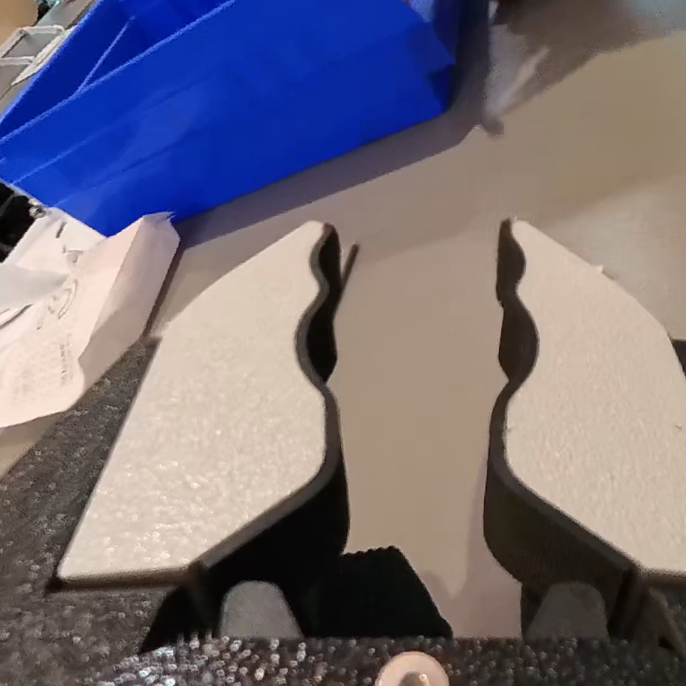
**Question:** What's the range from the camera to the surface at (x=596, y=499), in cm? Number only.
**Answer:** 6.8

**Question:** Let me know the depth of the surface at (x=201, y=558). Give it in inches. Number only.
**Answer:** 2.7

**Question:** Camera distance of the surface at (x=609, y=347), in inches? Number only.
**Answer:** 3.4

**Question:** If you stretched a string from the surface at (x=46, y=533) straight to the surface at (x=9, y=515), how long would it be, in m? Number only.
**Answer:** 0.006

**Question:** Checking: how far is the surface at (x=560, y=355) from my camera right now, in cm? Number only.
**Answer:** 8.6

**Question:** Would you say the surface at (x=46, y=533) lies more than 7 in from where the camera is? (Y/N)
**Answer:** N.

